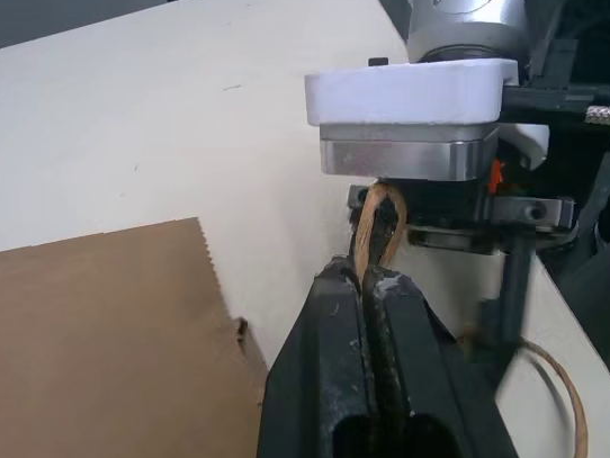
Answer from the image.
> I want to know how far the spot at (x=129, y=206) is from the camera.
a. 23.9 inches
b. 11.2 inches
b. 11.2 inches
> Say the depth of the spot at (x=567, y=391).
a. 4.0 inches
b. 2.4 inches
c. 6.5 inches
c. 6.5 inches
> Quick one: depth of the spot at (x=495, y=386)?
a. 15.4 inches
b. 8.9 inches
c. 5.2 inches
c. 5.2 inches
